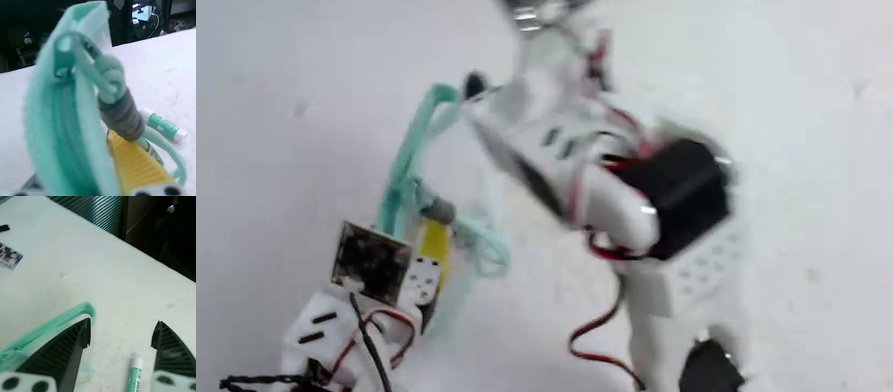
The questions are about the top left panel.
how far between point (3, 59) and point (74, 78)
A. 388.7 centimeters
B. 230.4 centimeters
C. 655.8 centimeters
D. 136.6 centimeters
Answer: D
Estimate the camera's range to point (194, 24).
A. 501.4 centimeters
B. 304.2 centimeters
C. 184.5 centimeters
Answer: C
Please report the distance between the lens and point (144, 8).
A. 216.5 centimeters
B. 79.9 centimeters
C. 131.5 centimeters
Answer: C
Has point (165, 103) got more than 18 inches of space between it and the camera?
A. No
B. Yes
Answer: A
